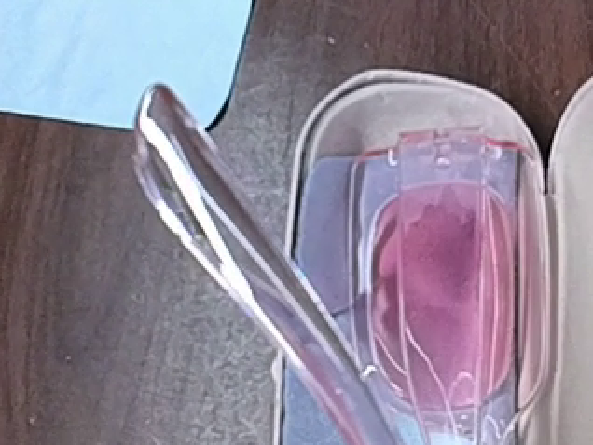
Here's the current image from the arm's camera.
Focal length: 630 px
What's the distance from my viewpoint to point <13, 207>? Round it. Point <13, 207> sits about 21 centimetres away.
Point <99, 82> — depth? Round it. Depth: 21 centimetres.
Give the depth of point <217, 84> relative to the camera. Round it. Point <217, 84> sits about 19 centimetres away.
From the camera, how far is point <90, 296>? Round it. That's 20 centimetres.
